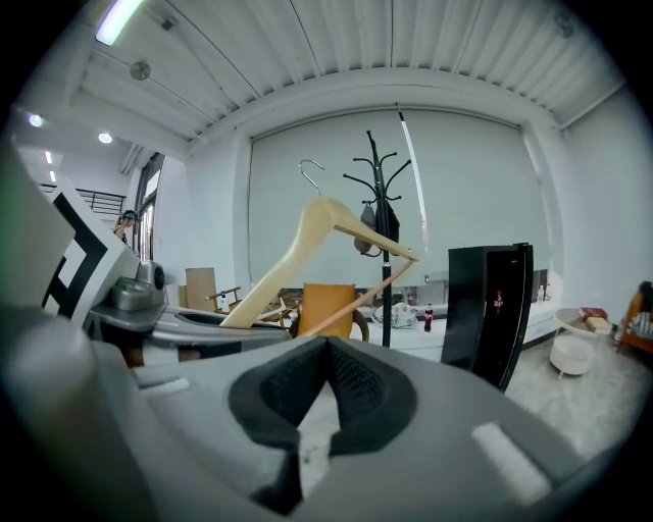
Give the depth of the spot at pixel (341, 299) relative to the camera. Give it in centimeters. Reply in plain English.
108.2cm.

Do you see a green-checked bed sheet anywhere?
No

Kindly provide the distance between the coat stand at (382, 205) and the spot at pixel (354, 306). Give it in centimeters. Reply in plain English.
approx 77.4cm

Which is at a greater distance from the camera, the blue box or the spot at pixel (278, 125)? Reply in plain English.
I can't find the blue box in this picture.

